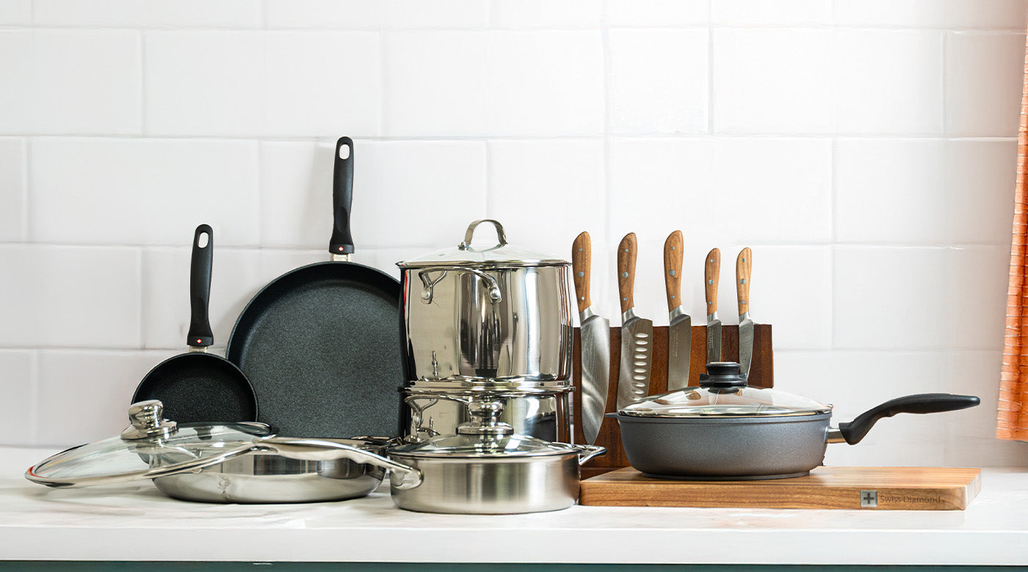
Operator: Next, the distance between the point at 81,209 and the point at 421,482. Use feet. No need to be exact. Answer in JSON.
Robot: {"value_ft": 3}
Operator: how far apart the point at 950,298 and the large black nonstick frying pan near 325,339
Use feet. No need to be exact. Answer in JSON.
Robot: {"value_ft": 3}
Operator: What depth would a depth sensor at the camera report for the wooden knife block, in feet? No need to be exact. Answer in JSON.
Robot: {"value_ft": 7}
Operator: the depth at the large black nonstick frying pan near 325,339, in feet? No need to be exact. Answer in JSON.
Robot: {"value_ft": 7}
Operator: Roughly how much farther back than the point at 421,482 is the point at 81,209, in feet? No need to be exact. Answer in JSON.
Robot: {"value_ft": 2}
